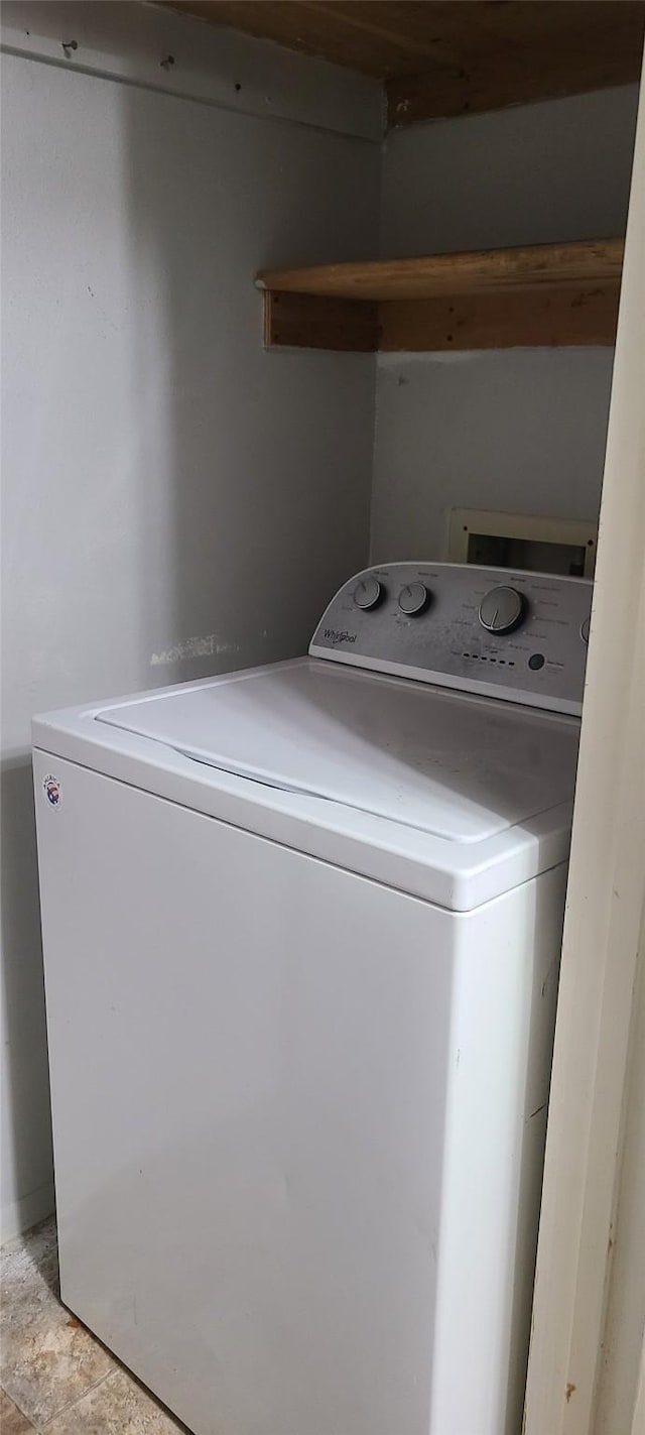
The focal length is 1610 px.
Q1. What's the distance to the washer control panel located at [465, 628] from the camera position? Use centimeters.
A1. 294.8 cm from the camera.

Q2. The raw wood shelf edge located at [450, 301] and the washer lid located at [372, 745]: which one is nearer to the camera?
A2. Pretty sure it's the washer lid.

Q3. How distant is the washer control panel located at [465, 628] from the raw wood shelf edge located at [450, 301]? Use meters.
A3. They're about 0.730 m apart.

